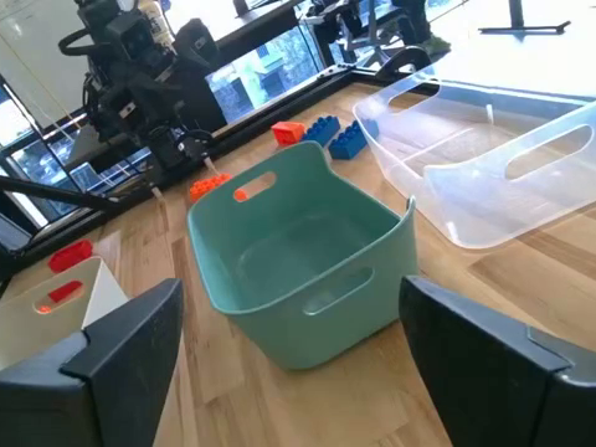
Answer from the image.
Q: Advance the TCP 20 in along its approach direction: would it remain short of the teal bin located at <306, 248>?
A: no
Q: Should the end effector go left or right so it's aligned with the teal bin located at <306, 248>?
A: right
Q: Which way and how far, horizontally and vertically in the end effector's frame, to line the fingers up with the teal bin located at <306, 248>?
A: right 1.5 in and down 4.1 in
